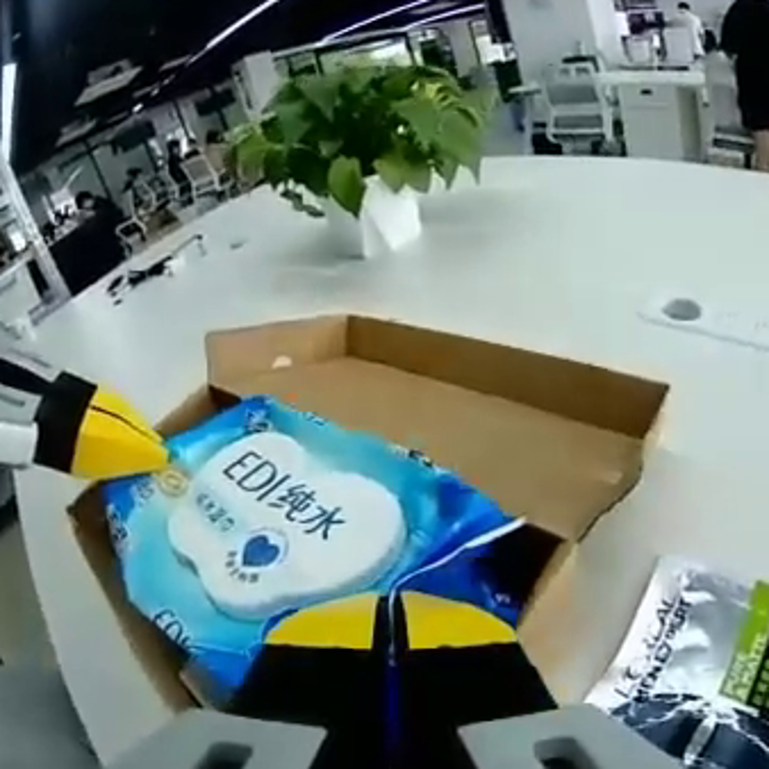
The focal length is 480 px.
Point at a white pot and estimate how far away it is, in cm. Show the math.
Location: (385, 224)
Edge pixels: (331, 233), (416, 201)
Span in the image = √((416 − 331)² + (233 − 201)²) = 91 px
Actual span ≈ 14.1 cm
Distance = focal length × actual span / span in the image = 480 × 14.1 / 91 = 74.4 cm
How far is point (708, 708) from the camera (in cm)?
15.4
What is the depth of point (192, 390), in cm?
55.1
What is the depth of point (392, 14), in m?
4.774
